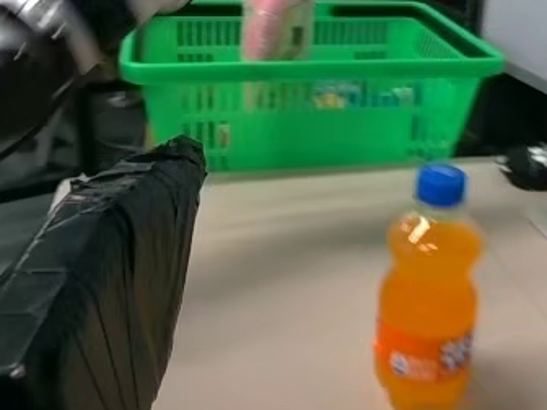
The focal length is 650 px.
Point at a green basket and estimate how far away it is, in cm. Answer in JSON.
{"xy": [329, 87], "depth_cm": 69.9}
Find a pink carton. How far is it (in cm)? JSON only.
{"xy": [275, 15], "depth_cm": 61.3}
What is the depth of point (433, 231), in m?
0.359
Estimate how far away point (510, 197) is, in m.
0.665
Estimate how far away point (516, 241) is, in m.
0.584
